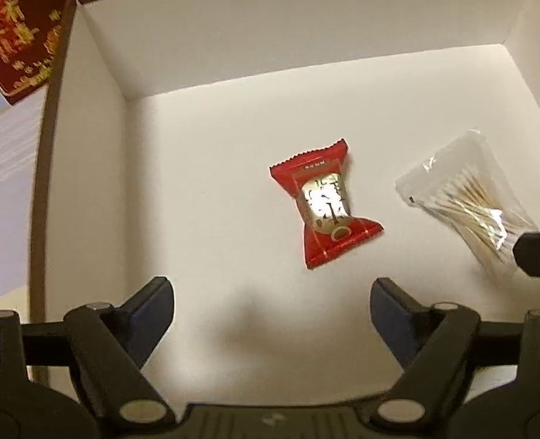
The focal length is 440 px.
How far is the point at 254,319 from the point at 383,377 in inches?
3.38

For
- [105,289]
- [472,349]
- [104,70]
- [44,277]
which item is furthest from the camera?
[104,70]

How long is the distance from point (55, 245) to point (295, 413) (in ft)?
0.51

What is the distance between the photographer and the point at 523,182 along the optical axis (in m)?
0.29

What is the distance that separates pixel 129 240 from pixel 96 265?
60mm

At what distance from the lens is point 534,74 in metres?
0.31

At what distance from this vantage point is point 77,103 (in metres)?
0.23

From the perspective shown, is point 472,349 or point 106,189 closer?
point 472,349

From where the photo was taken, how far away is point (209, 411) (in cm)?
6.5

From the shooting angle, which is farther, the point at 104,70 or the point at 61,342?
the point at 104,70

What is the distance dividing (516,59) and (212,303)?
32.1 cm

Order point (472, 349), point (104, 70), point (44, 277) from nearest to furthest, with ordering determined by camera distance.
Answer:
point (472, 349), point (44, 277), point (104, 70)

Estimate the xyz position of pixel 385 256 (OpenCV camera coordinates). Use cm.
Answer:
(7.4, 2.4, 27.6)

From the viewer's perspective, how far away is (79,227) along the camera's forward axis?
0.21 m

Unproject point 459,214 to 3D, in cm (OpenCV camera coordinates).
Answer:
(12.0, -0.1, 26.2)

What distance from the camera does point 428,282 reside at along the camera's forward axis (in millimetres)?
267

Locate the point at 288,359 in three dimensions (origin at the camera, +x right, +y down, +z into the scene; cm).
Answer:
(1.0, 8.4, 25.5)

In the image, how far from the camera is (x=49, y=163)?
0.624 feet

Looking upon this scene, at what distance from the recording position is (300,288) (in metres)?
0.27

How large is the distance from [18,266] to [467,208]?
1.033 feet

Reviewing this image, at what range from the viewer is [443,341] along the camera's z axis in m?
0.08

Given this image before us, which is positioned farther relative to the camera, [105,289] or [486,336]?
[105,289]

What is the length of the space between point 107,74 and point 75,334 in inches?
10.27
